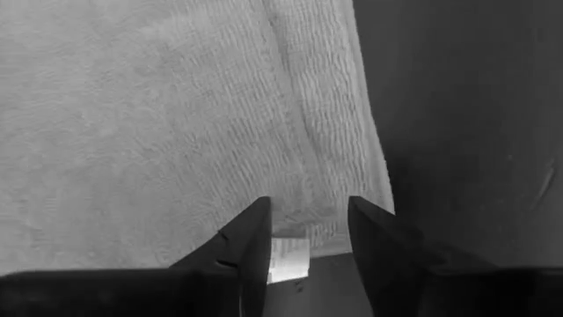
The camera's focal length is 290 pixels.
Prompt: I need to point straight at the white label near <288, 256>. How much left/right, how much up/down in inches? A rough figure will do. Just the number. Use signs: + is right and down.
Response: [0, 1]

